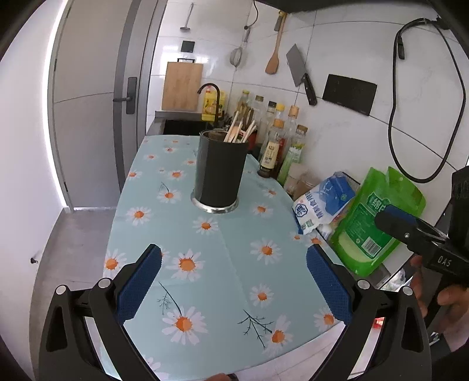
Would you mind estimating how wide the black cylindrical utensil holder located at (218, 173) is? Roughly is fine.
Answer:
100 millimetres.
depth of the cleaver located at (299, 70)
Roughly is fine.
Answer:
503 millimetres.
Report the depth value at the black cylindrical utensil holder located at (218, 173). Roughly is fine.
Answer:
366 millimetres.
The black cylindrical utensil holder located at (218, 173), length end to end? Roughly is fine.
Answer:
194 millimetres.
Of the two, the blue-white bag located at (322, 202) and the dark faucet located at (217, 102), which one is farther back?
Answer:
The dark faucet.
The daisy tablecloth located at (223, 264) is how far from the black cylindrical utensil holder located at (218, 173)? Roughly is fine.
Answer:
178 millimetres.
